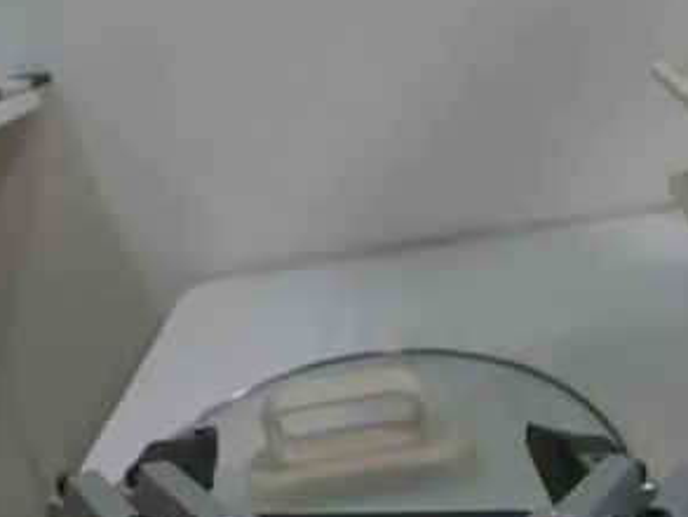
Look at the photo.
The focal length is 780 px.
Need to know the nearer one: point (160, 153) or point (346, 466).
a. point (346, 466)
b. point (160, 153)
a. point (346, 466)
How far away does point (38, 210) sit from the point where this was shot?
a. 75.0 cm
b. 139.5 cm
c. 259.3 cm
a. 75.0 cm
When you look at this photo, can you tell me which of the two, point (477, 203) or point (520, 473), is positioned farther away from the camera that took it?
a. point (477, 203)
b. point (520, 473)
a. point (477, 203)
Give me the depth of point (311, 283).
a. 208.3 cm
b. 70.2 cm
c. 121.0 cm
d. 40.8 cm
b. 70.2 cm
